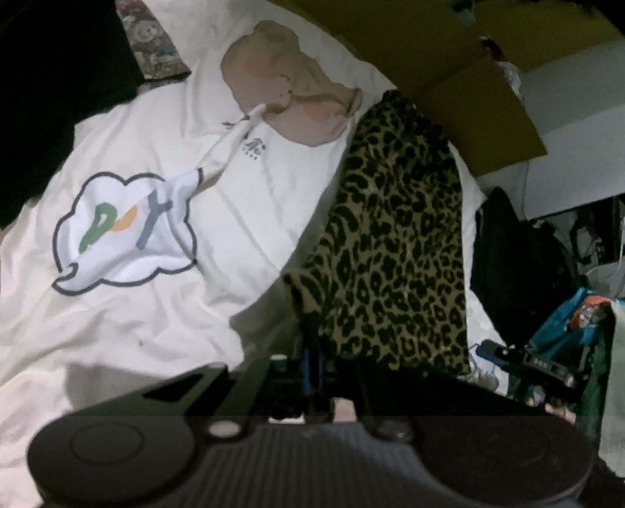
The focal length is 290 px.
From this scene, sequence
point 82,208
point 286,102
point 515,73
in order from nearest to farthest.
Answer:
point 82,208 → point 286,102 → point 515,73

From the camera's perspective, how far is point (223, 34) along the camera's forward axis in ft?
0.834

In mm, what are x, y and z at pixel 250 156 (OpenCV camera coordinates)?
(-57, -112, 261)

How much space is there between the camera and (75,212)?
0.532 ft

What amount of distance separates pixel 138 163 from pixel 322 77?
279mm

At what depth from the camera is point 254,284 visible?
238mm

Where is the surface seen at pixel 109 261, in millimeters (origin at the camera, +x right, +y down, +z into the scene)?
(-143, -8, 172)

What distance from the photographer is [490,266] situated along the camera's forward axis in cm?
48.6

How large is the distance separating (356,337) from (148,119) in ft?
0.951

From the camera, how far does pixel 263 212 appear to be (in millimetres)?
258

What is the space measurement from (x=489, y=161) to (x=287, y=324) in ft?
1.858

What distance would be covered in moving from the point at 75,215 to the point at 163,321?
0.109 metres

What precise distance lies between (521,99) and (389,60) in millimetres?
298

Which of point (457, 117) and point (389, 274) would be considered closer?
point (389, 274)

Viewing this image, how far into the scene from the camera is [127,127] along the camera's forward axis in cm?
19.2

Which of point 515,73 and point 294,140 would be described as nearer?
point 294,140

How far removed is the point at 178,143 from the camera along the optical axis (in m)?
0.218

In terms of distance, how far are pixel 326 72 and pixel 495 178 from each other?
18.28 inches

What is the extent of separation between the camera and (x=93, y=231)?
0.168 meters

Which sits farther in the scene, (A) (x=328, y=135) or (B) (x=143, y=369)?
(A) (x=328, y=135)

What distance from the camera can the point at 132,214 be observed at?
18.5 centimetres

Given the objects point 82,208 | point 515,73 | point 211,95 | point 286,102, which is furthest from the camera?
point 515,73

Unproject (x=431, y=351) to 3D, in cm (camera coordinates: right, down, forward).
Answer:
(16.1, 10.4, 34.6)
